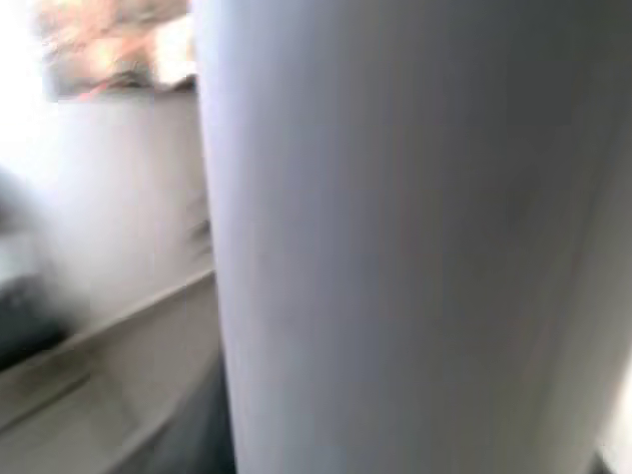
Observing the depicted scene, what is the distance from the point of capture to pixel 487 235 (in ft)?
0.10

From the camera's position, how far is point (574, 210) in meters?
0.03

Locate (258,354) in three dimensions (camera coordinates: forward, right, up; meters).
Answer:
(0.039, -0.005, -0.011)

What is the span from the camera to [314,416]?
1.60 inches

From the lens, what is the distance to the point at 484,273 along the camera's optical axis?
0.03 m

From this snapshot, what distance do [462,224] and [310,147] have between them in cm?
1.2

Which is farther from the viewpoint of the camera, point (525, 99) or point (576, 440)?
point (576, 440)

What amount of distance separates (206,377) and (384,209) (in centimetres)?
3.3

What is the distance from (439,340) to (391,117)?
18 millimetres

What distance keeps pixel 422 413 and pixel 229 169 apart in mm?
28

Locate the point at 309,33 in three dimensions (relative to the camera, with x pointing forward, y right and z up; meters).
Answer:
(0.026, 0.000, 0.013)

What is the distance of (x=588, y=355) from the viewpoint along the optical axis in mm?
35

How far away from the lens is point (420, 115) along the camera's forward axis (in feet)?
0.09

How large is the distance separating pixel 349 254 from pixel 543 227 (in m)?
0.01

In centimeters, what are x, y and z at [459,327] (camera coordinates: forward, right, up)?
(3.2, 1.1, -0.7)

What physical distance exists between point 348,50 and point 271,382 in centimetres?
3.1

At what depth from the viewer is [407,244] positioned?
3.0cm

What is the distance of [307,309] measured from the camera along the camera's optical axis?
0.03m

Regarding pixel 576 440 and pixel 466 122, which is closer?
pixel 466 122

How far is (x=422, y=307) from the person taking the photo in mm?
32
